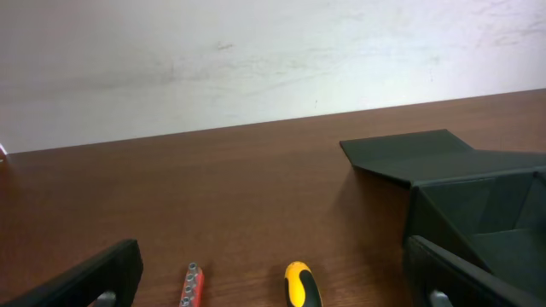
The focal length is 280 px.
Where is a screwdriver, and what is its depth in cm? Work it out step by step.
Position in the image: (300, 285)
Edges: (285, 283), (316, 283)
Size in the image = 316 - 285 = 31 px
Real size ≈ 2.7 cm
Distance = focal length * real size / size in the image = 280 * 2.7 / 31 = 24.4 cm
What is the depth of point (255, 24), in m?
0.54
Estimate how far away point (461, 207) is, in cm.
28.0
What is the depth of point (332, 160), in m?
0.47
